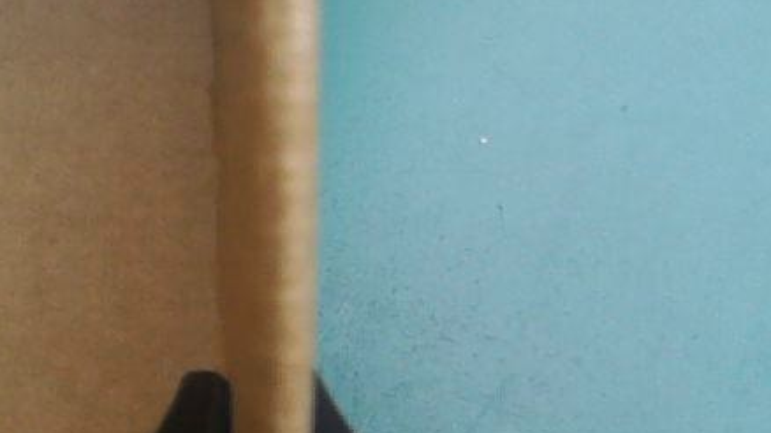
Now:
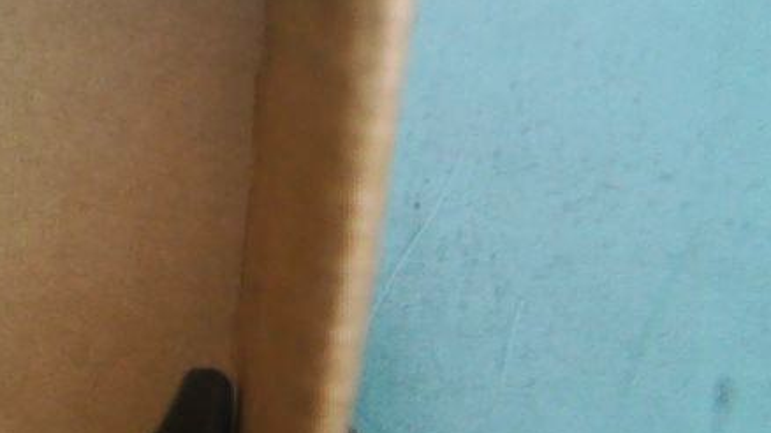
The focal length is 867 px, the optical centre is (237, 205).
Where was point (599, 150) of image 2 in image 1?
[443, 316]
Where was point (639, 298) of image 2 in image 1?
[456, 424]
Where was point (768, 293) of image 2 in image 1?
out of view
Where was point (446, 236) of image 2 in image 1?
[325, 357]
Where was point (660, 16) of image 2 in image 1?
[501, 233]
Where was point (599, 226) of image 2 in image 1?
[435, 368]
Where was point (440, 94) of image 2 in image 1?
[340, 261]
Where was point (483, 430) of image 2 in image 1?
out of view
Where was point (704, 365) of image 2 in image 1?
out of view
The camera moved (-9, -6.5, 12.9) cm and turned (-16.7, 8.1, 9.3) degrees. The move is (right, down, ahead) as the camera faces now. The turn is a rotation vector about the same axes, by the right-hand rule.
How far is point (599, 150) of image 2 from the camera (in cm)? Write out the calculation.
Same point in image 1: (443, 316)
Lens distortion: small
Corrected for the turn = (443, 316) rotated by (16.7, -8.1, -9.3) degrees = (312, 38)
Parallax in x = 312 - 599 = -287 px
Pixels from centre = 312 - 237 = 75 px
Depth = (focal length · move right - pixels from centre · move ahead) / parallax = (867 · (-9) - 75 · 12.9) / (-287) = (-7803 - 967.5) / (-287) = -8770.5 / (-287) = 30.6 cm
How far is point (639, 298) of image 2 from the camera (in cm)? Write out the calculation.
Same point in image 1: (456, 424)
Lens distortion: small
Corrected for the turn = (456, 424) rotated by (16.7, -8.1, -9.3) degrees = (336, 139)
Parallax in x = 336 - 639 = -303 px
Pixels from centre = 336 - 237 = 99 px
Depth = (focal length · move right - pixels from centre · move ahead) / parallax = (867 · (-9) - 99 · 12.9) / (-303) = (-7803 - 1277.1) / (-303) = -9080.1 / (-303) = 30.0 cm
